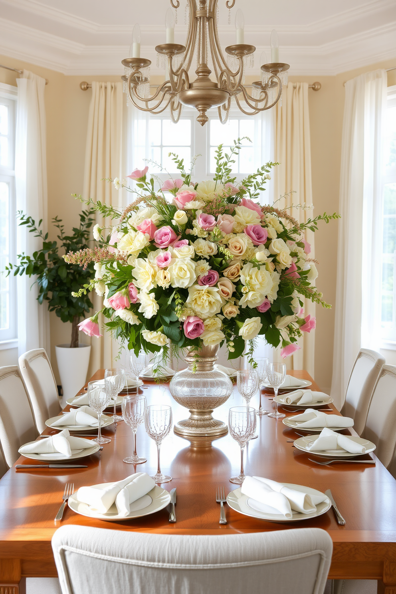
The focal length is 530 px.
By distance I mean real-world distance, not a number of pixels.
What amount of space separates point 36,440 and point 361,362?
1.50 m

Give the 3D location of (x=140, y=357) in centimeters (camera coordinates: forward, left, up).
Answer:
(231, 25, -26)

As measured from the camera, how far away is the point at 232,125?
4.93 meters

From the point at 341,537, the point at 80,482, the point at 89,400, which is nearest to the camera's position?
the point at 341,537

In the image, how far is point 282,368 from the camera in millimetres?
2053

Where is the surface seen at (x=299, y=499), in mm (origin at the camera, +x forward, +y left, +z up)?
(1226, -235, -470)

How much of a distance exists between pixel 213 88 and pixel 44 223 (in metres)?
2.91

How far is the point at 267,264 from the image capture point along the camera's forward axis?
5.28 ft

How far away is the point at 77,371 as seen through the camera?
4.52 m

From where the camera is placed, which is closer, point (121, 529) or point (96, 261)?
point (121, 529)

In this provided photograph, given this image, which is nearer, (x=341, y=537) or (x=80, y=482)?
(x=341, y=537)

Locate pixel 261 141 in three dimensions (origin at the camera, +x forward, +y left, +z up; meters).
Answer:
(4.75, -0.57, 1.40)

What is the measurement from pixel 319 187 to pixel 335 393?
186 centimetres

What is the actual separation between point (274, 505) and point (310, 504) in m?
0.09

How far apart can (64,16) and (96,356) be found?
109 inches

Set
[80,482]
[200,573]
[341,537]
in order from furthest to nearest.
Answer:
[80,482] → [341,537] → [200,573]

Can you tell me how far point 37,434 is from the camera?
2.27m

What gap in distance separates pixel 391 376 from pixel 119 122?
352cm

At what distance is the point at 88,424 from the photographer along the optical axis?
190 centimetres

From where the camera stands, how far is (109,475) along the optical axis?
4.89ft

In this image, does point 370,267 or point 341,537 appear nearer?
point 341,537

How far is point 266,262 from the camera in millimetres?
1605

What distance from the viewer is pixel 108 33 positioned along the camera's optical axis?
4.32 meters
